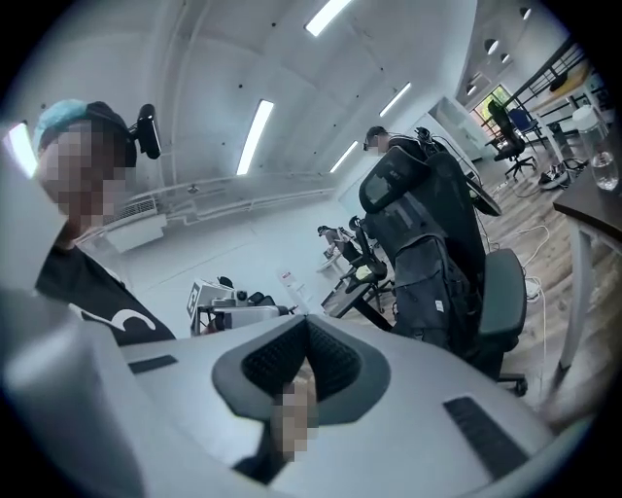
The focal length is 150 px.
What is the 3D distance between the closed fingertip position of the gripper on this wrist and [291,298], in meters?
3.083

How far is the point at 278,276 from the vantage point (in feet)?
10.071

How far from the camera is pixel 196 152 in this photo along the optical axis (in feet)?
6.640

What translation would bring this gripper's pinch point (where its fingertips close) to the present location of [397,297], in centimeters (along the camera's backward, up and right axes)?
(-36.4, -13.1, 31.6)

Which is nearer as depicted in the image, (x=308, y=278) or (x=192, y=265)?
(x=192, y=265)

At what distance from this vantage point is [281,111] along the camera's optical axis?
2.450m

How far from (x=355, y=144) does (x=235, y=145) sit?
321.5cm

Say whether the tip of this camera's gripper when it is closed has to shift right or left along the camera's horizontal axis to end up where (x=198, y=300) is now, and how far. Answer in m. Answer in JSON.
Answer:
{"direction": "left", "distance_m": 0.160}

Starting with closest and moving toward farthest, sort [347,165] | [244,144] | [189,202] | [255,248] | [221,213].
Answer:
[244,144] → [189,202] → [221,213] → [255,248] → [347,165]

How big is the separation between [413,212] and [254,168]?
4088 millimetres

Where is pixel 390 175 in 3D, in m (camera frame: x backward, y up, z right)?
(-0.554, 0.304, 0.341)

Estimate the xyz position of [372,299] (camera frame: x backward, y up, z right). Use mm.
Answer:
(-1932, -752, 875)

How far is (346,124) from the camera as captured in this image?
149.53 inches

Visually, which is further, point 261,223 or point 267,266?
point 261,223

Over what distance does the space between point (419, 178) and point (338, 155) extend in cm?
522.1

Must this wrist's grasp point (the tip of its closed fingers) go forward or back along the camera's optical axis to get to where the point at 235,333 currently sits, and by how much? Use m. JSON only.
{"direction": "back", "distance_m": 0.036}

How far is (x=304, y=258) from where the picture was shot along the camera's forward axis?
12.171 feet

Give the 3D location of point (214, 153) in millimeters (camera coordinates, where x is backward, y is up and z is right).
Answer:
(-2299, 1828, -1901)

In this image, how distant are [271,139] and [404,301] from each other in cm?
398.8

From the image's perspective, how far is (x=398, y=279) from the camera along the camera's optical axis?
47.7cm

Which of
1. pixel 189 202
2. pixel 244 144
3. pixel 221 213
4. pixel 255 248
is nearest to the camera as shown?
pixel 244 144

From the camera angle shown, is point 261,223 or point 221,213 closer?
point 221,213

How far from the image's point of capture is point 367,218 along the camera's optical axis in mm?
785

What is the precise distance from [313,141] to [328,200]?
7.493 feet

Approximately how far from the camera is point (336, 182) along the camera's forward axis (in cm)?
541.3

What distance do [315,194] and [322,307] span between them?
369.7 cm

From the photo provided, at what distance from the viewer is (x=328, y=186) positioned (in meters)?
5.413
